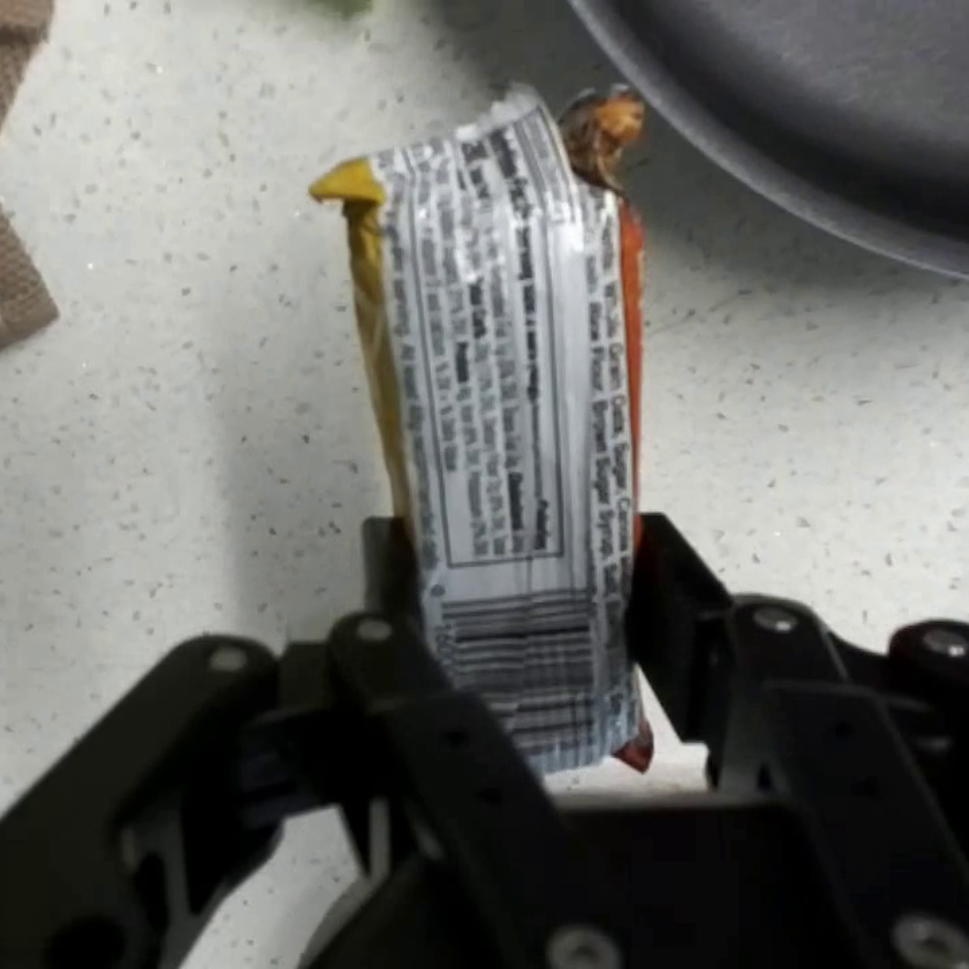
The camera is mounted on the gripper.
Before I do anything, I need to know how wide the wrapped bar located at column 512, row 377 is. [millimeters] About 39 mm.
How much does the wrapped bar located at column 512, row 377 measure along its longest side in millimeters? About 103 mm.
